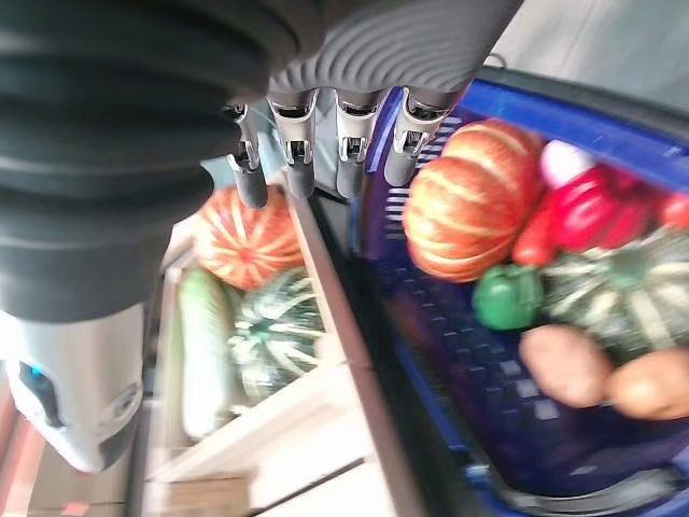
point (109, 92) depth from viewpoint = 44 millimeters
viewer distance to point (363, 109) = 128 millimeters
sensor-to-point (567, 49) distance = 557 millimeters
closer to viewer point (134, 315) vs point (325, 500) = point (134, 315)
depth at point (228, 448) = 498 millimeters
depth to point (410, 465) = 349 millimeters
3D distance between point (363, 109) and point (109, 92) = 101 millimeters
